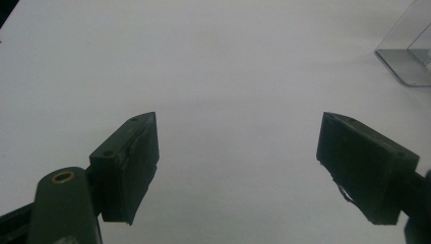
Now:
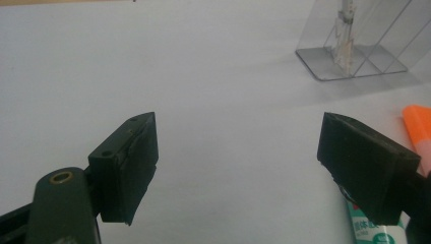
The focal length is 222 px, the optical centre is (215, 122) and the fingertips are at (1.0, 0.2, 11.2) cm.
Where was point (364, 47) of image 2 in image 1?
out of view
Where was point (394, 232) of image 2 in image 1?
out of view
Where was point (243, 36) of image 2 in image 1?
[315, 30]
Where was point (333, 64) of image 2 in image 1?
[424, 70]
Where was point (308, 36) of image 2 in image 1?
[393, 36]
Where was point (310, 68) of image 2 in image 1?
[395, 71]
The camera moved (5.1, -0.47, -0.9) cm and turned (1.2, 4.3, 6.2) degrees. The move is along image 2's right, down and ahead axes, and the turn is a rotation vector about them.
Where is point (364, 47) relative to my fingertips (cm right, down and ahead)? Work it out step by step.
In image 1: out of view, so can't triangulate
Estimated depth ~ 20.7 cm
Right of the camera ~ 14.1 cm
Down from the camera ~ -7.1 cm
Offset = (right, down, depth) - fingertips = (14.1, -7.1, 20.7) - (1.0, 0.2, 11.2) = (13.1, -7.3, 9.5) cm
Between the fingers? no
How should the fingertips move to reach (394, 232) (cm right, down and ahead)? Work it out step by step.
In image 1: out of view, so can't triangulate
Estimated depth ~ 11.7 cm
Right of the camera ~ 9.6 cm
Down from the camera ~ 5.9 cm
Offset = (right, down, depth) - fingertips = (9.6, 5.9, 11.7) - (1.0, 0.2, 11.2) = (8.6, 5.7, 0.5) cm
Between the fingers? no
